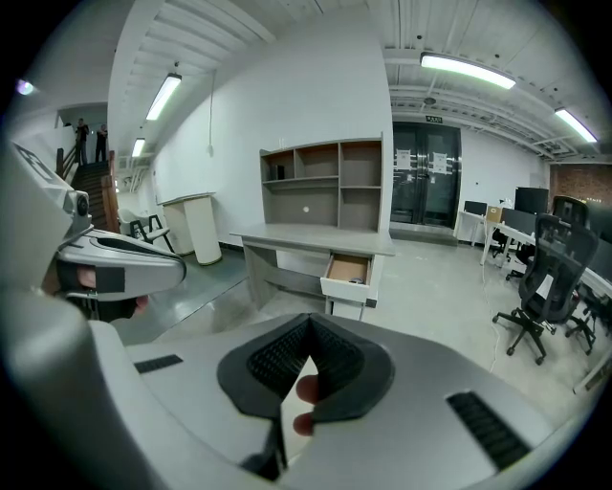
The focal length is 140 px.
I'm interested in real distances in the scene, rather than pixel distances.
What is the direct line distance between point (x=202, y=147) and point (x=404, y=211)? Roughly is fine. Reply in plain English.

The real-world distance between point (x=202, y=147) and point (x=404, y=211) is approximately 4.0m.

Any idea how far point (x=426, y=140) is from point (x=427, y=221)? Roughly is fine. Reply in plain English.

The distance separating point (x=426, y=140) and point (x=427, y=221) is roughly 1.8m.

distance from camera to point (x=426, y=140)? Roughly is fine. Reply in plain English.

From the lens, point (x=426, y=140) is about 2.3m away.

